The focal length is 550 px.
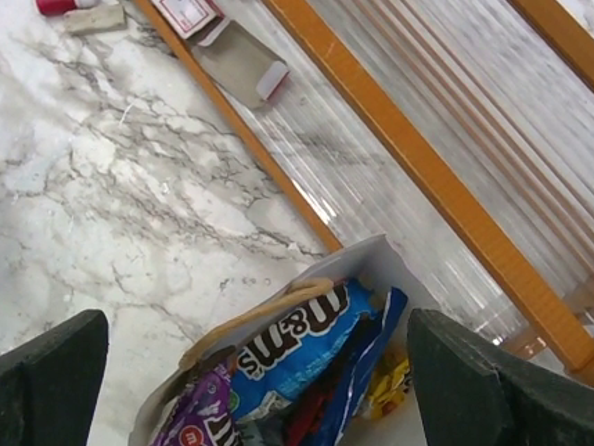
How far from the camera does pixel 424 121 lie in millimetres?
494

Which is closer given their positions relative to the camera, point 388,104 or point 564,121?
point 388,104

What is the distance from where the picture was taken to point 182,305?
446 millimetres

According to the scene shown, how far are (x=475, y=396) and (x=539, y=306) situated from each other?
0.218 meters

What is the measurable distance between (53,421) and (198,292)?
0.343 m

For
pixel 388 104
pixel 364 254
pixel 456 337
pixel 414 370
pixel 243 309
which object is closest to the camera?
pixel 456 337

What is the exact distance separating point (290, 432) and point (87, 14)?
1.334 ft

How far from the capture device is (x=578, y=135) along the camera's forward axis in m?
0.501

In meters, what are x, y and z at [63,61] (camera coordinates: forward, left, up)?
(0.500, 0.215, 0.148)

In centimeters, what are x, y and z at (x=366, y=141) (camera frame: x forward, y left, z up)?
(48.7, -6.1, 7.1)

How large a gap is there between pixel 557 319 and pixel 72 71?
44.4 centimetres

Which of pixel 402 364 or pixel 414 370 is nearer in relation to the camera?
pixel 414 370

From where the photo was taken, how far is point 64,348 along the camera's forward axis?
0.378 ft

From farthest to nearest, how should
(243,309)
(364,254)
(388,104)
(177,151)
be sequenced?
(177,151)
(243,309)
(388,104)
(364,254)

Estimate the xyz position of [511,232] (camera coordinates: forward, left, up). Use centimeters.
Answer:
(46.9, -18.3, -0.8)

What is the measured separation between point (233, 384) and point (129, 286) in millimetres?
172

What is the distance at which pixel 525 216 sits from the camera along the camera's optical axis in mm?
474

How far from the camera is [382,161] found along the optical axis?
1.582ft

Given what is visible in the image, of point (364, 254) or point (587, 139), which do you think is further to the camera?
point (587, 139)

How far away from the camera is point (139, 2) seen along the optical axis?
1.603 feet

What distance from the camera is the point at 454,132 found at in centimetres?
49.4

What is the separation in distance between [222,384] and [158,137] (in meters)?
0.290

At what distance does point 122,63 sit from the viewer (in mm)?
501
